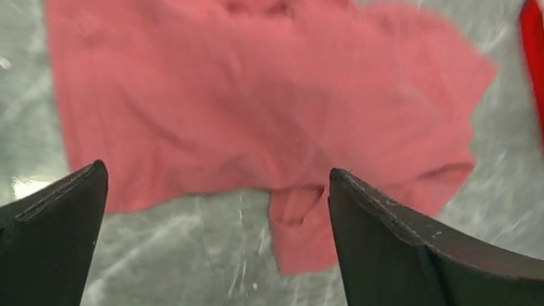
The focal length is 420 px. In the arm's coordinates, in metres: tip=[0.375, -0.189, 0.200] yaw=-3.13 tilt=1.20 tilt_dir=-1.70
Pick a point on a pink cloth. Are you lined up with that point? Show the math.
Pink cloth: at (219, 65)
Spot straight below the gripper: (142, 216)
Error right in the image ~ 0.045 m
Error up in the image ~ 0.114 m
Image right, in the arm's axes = (cos(yaw), sin(yaw)) = (cos(-3.13), sin(-3.13)) = (-1.000, -0.012)
Image up, in the arm's axes = (-sin(yaw), cos(yaw)) = (0.012, -1.000)
Move = error right * image right + error up * image up = 0.045 * (-1.000, -0.012) + 0.114 * (0.012, -1.000) = (-0.044, -0.115) m
Target = tip + move = (0.375, -0.189) + (-0.044, -0.115) = (0.331, -0.304) m
Length of the move = sqrt((-0.044)**2 + (-0.115)**2) = 0.123 m
Lined up (within 0.02 m)? 0.123 >= 0.02, so no
